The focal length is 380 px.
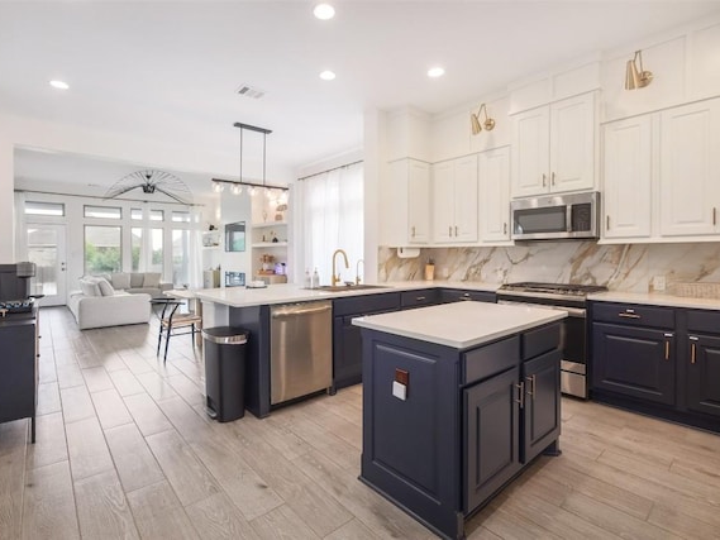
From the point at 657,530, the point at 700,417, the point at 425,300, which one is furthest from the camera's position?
the point at 425,300

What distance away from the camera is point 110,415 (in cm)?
283

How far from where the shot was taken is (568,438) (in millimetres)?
2584

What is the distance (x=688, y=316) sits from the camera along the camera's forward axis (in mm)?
2686

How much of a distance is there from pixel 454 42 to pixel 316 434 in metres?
3.15

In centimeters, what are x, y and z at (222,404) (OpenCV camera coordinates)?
(-101, 98, 274)

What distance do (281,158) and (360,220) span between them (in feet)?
6.04

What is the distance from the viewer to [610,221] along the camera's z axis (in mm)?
3287

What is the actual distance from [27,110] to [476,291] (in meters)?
5.33

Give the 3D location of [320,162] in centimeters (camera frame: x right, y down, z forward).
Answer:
(-68, -183, 646)

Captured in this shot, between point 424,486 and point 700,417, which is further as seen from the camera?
point 700,417

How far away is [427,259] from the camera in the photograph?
4999mm

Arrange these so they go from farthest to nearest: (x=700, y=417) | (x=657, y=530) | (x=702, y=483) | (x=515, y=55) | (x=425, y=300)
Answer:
(x=425, y=300) → (x=515, y=55) → (x=700, y=417) → (x=702, y=483) → (x=657, y=530)

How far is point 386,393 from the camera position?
187cm

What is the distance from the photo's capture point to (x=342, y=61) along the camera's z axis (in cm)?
330

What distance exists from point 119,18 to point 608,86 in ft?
12.7

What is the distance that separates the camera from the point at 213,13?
102 inches

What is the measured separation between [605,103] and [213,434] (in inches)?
161

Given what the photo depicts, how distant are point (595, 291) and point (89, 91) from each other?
16.8ft

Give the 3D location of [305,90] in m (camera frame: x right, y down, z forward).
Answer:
(-0.56, -1.83, 3.86)

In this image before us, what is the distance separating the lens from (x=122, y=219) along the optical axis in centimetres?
969

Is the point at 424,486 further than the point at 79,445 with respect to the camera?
No

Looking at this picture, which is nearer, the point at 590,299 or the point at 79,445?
the point at 79,445
